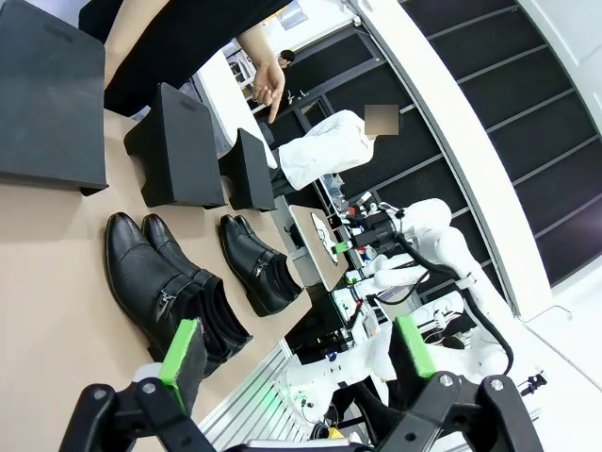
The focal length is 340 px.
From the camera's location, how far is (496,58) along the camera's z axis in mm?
3527

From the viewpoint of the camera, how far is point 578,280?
3.18 metres

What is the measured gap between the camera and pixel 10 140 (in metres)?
0.27

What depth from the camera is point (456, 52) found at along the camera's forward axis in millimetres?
3681

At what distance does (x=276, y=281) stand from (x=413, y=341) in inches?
27.57

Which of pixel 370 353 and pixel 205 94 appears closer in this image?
pixel 370 353

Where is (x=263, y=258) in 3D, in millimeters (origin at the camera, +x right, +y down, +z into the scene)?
(-91, 77, 817)

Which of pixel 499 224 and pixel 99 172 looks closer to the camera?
pixel 99 172

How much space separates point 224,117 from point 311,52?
349.5 centimetres

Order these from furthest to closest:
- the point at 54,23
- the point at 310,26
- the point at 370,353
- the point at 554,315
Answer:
the point at 310,26, the point at 554,315, the point at 370,353, the point at 54,23

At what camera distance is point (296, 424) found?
0.96 meters

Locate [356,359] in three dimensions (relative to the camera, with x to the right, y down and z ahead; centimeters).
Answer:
(16.9, 40.6, 97.7)

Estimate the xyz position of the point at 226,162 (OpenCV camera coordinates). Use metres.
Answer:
(-0.225, -0.191, 1.008)

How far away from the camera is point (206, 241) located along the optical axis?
2.469 feet

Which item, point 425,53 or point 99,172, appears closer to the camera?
point 99,172

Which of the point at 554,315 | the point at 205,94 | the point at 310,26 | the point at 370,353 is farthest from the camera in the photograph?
the point at 310,26

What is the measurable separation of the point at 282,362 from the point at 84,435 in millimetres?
1088

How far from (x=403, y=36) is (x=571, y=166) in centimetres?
271.6

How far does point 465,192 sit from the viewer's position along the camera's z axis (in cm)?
382.0

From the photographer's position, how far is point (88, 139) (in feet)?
1.29

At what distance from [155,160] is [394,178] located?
3827mm

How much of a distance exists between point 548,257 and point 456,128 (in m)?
1.96

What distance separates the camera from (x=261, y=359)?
0.72m
